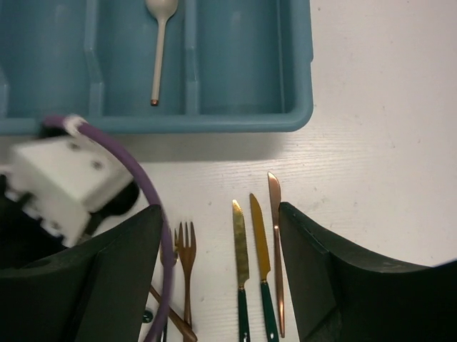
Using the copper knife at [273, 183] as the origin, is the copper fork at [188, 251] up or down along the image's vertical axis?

Down.

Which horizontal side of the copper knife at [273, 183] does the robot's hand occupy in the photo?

Left.

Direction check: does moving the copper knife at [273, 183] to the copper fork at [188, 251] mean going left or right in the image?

Left.

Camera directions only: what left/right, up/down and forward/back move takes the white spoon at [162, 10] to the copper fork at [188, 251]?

Right by 3.9 centimetres; down by 32.8 centimetres; back by 1.8 centimetres.

